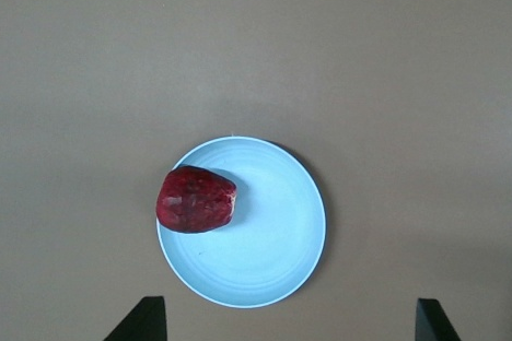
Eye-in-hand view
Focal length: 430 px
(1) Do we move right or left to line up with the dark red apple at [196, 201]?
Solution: left
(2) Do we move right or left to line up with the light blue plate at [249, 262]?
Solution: left
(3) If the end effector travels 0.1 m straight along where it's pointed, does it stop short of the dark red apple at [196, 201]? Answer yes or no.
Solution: yes
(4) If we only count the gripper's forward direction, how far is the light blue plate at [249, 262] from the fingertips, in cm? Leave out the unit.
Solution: 33.4
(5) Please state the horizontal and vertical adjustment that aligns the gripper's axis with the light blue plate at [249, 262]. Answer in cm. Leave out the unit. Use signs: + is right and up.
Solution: -7.1, -8.6
